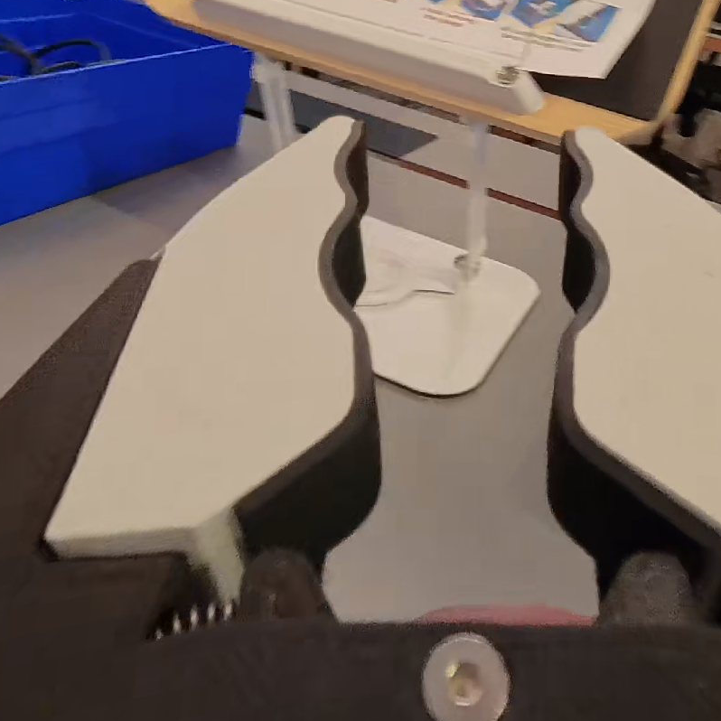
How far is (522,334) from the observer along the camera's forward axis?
0.467 m

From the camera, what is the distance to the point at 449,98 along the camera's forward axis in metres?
0.352

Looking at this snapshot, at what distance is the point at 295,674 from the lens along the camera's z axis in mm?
59

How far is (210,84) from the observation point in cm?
58.6

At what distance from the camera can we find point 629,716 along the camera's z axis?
0.054m

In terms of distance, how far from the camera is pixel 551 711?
55 mm

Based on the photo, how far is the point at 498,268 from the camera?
52.2cm

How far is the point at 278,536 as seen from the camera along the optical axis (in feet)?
0.247

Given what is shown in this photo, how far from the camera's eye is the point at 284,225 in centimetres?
10.1
